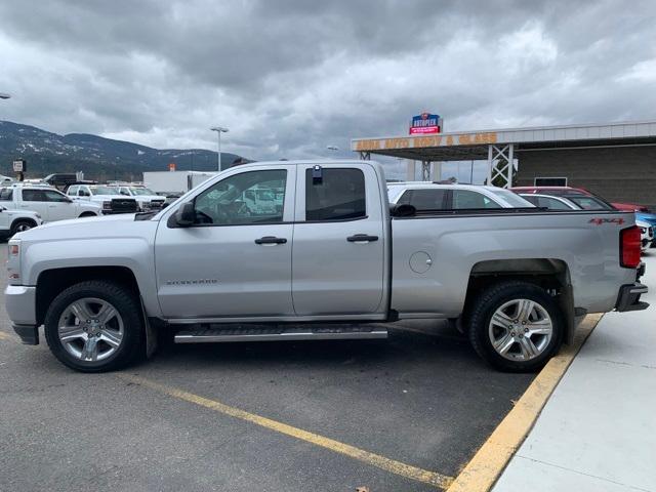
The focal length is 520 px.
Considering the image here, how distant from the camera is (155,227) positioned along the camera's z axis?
469 cm

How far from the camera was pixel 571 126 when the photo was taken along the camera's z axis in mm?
22172

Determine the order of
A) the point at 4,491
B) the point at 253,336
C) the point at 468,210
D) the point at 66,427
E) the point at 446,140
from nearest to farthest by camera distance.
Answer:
1. the point at 4,491
2. the point at 66,427
3. the point at 253,336
4. the point at 468,210
5. the point at 446,140

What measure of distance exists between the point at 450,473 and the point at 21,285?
3.99 m

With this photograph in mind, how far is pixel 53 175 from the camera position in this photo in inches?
1688

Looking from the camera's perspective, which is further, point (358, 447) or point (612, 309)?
point (612, 309)

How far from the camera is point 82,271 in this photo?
15.8 ft

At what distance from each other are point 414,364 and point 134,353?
105 inches

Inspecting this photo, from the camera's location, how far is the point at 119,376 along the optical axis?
187 inches

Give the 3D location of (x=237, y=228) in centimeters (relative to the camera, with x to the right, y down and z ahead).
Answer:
(-81, -16, 465)

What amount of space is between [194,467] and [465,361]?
2.99m

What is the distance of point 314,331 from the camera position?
4652 millimetres

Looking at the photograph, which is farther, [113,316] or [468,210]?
[468,210]

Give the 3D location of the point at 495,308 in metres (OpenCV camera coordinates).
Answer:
(1.50, 0.55, 4.66)

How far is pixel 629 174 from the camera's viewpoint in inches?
971

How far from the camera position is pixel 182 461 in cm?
328

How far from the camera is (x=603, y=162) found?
25.3 metres

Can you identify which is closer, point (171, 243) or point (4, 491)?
point (4, 491)

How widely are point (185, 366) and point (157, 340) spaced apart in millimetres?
535

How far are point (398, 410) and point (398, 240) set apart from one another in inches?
56.6

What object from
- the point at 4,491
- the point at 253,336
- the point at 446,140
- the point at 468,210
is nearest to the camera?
the point at 4,491

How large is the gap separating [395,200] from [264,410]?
6014mm

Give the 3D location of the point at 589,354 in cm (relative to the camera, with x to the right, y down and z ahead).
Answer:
(253, 104, 504)
